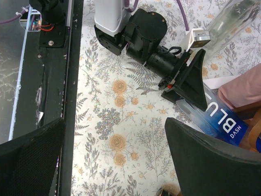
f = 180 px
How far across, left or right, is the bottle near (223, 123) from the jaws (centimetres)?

Right: 22.6 centimetres

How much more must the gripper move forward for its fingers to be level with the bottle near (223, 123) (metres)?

About 0.118 metres

